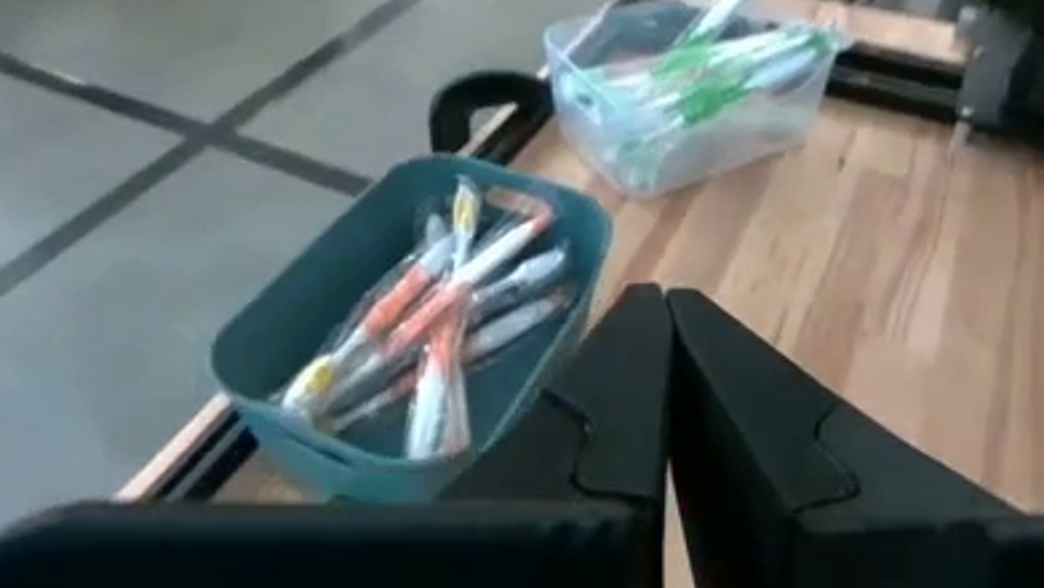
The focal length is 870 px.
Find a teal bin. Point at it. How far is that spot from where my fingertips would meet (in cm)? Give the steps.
Where the fingertips would meet: pixel (664, 342), depth ≈ 11.0 cm
Teal bin: pixel (351, 466), depth ≈ 38.5 cm
Ahead = object depth − fingertip depth = 38.5 − 11.0 = 27.5 cm
Right of the fingertips ≈ -11.4 cm
Down from the fingertips ≈ 10.3 cm
Total distance = √(ahead² + right² + down²) = √(27.5² + (-11.4)² + 10.3²) = 31.5 cm
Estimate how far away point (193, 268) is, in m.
1.801
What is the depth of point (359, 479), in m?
0.393
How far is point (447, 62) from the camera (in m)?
2.485
